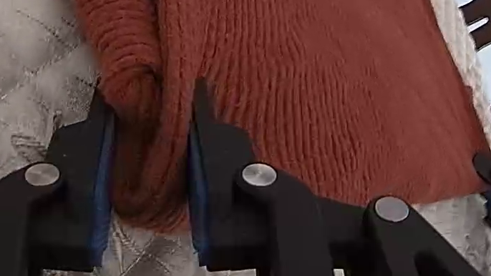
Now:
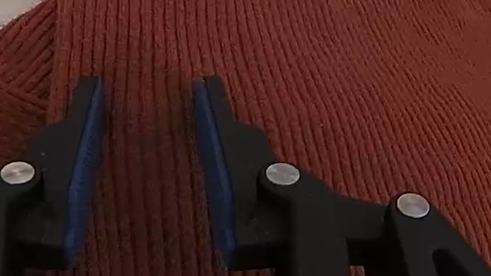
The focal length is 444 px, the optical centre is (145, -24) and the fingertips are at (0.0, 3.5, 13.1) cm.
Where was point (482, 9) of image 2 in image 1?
out of view
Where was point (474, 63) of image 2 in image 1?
[382, 12]
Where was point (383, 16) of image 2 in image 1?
out of view
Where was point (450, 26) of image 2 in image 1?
out of view
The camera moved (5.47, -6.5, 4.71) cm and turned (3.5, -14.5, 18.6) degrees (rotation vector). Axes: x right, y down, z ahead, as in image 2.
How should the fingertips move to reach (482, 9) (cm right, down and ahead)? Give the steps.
Same point in image 1: out of view, so can't triangulate
Depth ≈ 19.5 cm
Right of the camera ≈ 18.8 cm
Down from the camera ≈ 1.8 cm
From the fingertips = (right, down, depth) - fingertips = (18.8, 1.8, 19.5) - (0.0, 3.5, 13.1) = (18.8, -1.7, 6.4) cm
Between the fingers? no
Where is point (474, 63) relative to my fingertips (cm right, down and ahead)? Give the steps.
Same point in image 1: (382, 12)
Lens distortion: too large to triangulate
Depth ≈ 16.5 cm
Right of the camera ≈ 15.6 cm
Down from the camera ≈ 4.1 cm
From the fingertips = (right, down, depth) - fingertips = (15.6, 4.1, 16.5) - (0.0, 3.5, 13.1) = (15.6, 0.6, 3.4) cm
Between the fingers? no
